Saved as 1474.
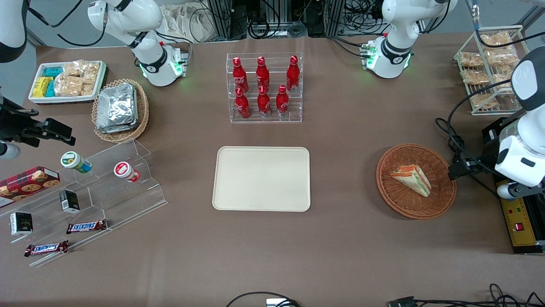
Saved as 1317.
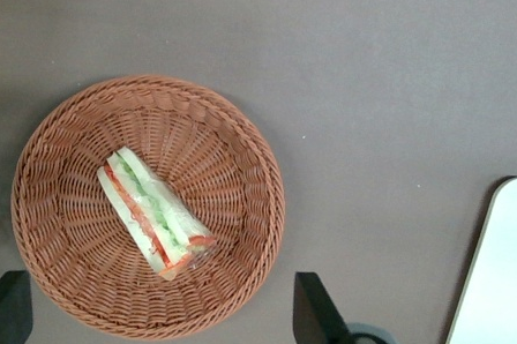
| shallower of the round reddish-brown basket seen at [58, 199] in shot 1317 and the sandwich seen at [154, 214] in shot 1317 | The sandwich. |
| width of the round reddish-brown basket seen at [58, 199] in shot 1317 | 11.4 inches. |
